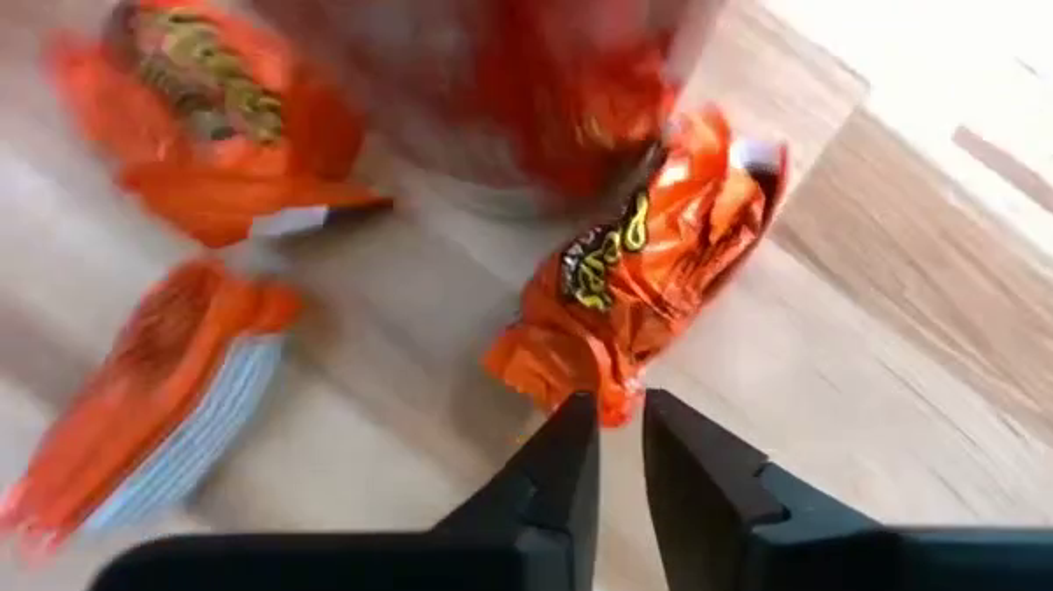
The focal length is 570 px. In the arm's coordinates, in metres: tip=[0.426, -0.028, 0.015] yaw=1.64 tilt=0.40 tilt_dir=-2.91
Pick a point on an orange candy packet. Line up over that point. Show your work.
Orange candy packet: pixel (636, 267)
Spot straight below the gripper: (626, 400)
Gap right in the image: about 0.002 m
Gap up in the image: about 0.026 m
Image right, in the arm's axes = (cos(yaw), sin(yaw)) = (cos(1.64), sin(1.64)) = (-0.069, 0.998)
Image up, in the arm's axes = (-sin(yaw), cos(yaw)) = (-0.998, -0.069)
Move = gap right * image right + gap up * image up = 0.002 * (-0.069, 0.998) + 0.026 * (-0.998, -0.069) = (-0.026, 0.000) m
Target = tip + move = (0.426, -0.028) + (-0.026, 0.000) = (0.400, -0.028) m
Distance to move = sqrt((-0.026)^2 + 0.000^2) = 0.026 m
Lined up before moving (within 0.02 m)? 0.026 >= 0.02, so no
